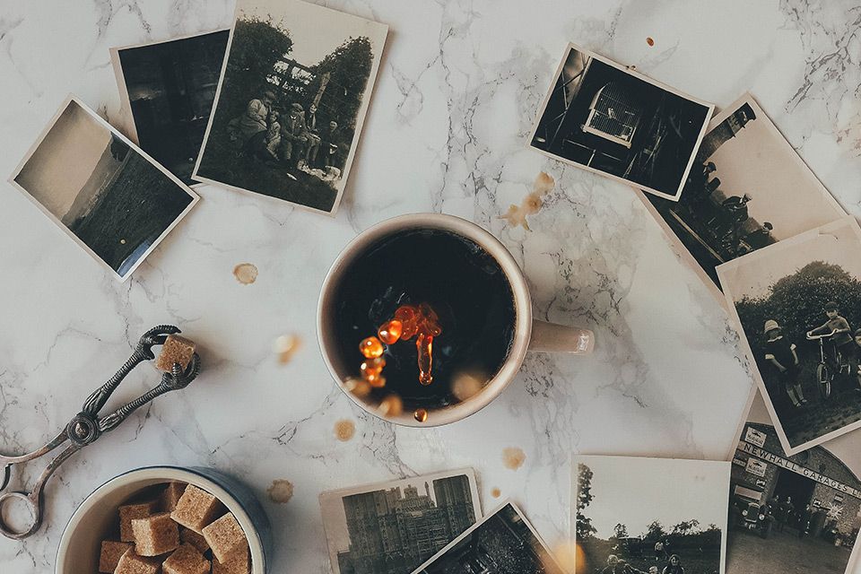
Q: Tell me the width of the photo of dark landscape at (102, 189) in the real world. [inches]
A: 2.0 in
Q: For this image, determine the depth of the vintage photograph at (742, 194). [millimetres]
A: 517 mm
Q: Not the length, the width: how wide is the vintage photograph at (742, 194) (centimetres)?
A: 7.1 cm
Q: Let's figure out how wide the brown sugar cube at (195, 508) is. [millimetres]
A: 21 mm
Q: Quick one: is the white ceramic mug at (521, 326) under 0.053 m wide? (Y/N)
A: N
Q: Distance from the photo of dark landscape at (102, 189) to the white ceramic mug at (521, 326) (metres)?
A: 0.212 m
